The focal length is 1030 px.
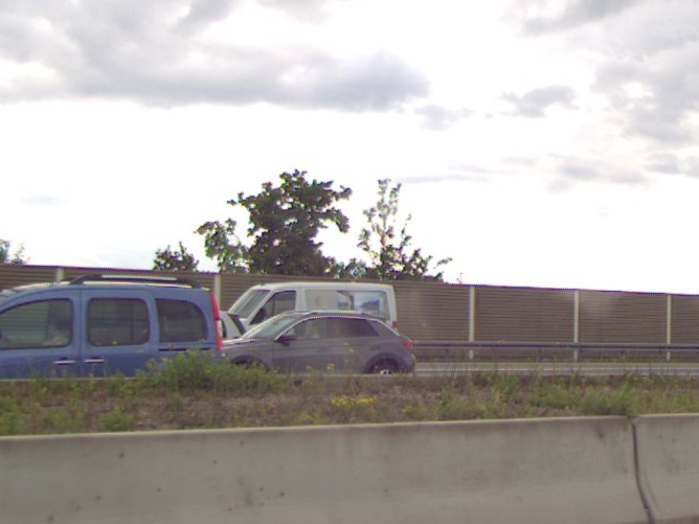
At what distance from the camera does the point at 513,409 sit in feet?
26.6

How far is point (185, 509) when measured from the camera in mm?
5999

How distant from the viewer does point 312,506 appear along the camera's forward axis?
20.8 ft

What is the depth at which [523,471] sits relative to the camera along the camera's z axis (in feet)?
23.1

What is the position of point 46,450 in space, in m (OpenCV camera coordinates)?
(-1.64, 1.00, 5.76)

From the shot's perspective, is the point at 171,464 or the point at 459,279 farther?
the point at 459,279

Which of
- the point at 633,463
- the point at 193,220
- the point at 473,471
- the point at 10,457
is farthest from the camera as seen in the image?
the point at 193,220

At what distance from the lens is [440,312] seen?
38370mm

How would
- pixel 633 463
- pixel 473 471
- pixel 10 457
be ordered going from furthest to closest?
pixel 633 463 > pixel 473 471 > pixel 10 457

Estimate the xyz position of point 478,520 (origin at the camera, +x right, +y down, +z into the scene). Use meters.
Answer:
(0.87, 1.66, 6.76)

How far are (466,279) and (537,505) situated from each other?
1271 inches

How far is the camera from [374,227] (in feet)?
146

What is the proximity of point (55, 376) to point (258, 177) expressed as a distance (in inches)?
1204

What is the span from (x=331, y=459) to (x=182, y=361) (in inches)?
158

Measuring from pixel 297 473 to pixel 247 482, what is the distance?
34 cm

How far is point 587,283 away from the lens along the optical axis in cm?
4152

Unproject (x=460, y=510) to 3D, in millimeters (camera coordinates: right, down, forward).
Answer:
(744, 1583, 6703)

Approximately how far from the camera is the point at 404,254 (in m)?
42.2

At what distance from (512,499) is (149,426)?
251 cm

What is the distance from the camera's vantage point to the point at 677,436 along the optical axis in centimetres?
772

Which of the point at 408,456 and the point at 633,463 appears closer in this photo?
the point at 408,456

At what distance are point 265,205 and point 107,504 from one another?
34161mm
